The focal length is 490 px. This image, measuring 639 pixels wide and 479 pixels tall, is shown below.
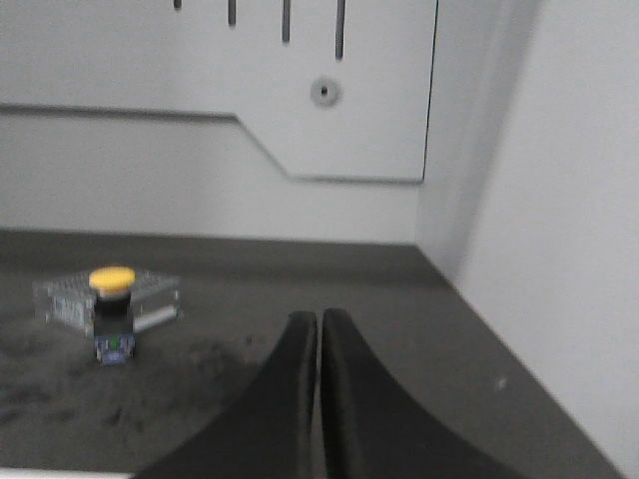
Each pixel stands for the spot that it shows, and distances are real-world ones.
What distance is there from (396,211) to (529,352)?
55.5cm

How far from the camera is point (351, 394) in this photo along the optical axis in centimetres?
8.0

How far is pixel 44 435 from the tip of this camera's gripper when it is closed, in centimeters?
31.4

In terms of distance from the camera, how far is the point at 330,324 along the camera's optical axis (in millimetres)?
106

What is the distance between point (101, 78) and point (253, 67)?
0.28m

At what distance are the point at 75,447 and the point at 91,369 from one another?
11.6cm

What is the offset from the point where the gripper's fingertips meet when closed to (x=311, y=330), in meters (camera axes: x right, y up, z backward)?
(-0.002, 0.008, 0.018)

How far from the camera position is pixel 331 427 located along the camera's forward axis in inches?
3.64

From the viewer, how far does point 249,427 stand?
0.07m

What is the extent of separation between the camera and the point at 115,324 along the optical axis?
0.45 m

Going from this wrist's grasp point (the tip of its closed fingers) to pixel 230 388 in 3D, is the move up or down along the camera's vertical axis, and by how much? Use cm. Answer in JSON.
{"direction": "down", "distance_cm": 10.8}

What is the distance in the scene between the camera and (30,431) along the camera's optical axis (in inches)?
13.61

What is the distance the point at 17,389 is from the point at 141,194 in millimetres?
638

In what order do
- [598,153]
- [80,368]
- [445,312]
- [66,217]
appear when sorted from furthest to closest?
[66,217] > [445,312] > [80,368] > [598,153]

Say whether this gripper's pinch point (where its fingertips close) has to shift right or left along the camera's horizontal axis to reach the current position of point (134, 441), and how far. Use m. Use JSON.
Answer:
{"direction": "left", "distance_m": 0.127}

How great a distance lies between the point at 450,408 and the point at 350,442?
1.201ft

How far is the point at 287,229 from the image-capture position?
39.92 inches

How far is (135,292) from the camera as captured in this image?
20.73 inches

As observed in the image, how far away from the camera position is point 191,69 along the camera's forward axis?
0.92 meters

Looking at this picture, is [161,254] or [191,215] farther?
[191,215]

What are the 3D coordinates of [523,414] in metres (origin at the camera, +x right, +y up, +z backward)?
(0.162, -0.151, -0.394)

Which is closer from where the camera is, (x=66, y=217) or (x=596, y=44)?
(x=596, y=44)

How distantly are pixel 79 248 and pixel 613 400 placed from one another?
0.82 meters

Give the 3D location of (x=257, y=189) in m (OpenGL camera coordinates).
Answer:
(-0.125, 0.072, -0.996)

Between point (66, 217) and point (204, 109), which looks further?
point (66, 217)

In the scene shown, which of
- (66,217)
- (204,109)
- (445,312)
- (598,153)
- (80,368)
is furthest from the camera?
(66,217)

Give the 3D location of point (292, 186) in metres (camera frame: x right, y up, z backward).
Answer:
(-0.055, 0.078, -0.995)
